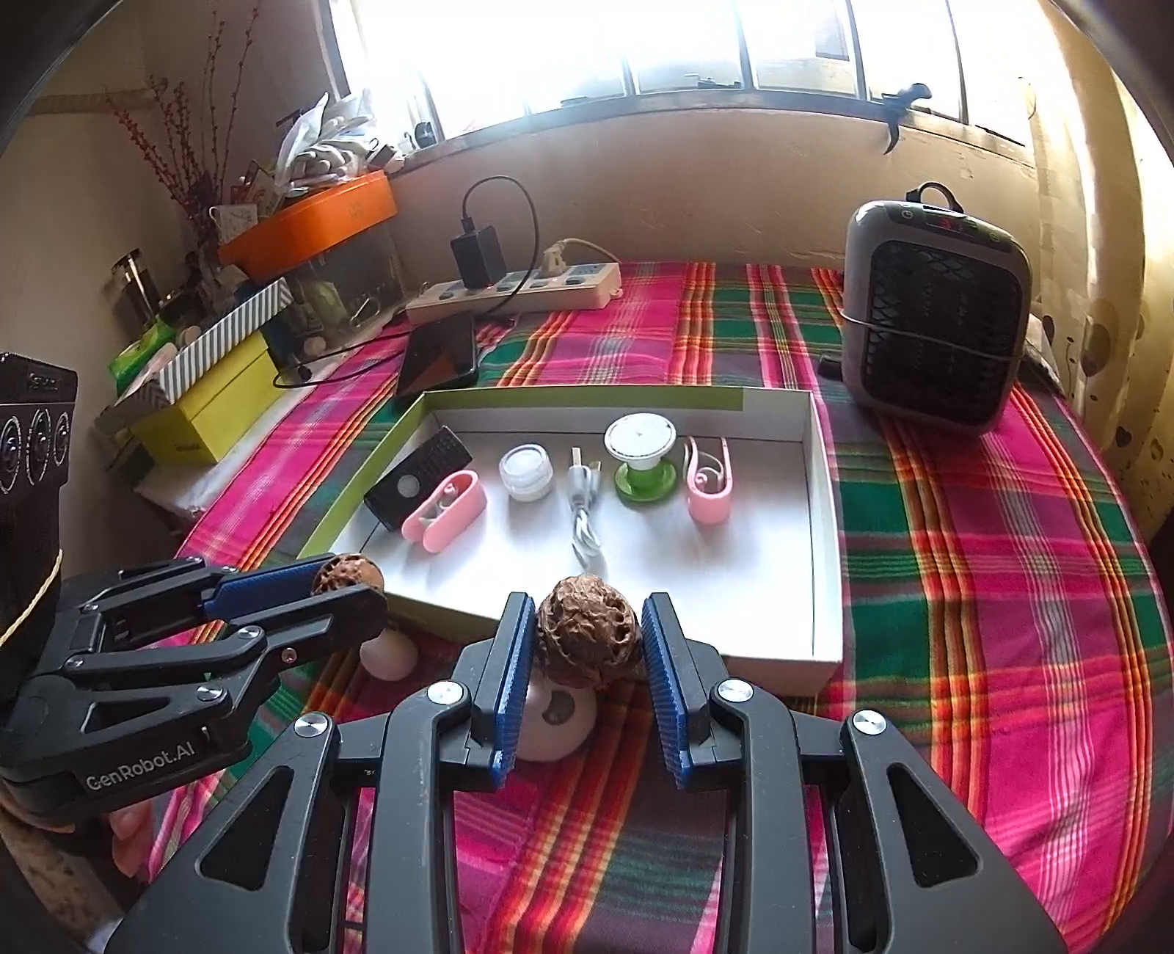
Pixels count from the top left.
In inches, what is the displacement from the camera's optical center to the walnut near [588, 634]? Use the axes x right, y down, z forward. 0.0, 1.3, 4.1
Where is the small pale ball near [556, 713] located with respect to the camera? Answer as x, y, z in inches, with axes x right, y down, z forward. -0.4, 3.0, 5.6
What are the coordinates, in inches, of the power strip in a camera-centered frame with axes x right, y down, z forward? 0.0, -7.8, 15.9
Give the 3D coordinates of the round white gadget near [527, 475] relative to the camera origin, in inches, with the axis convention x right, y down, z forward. -1.1, -0.4, 9.1
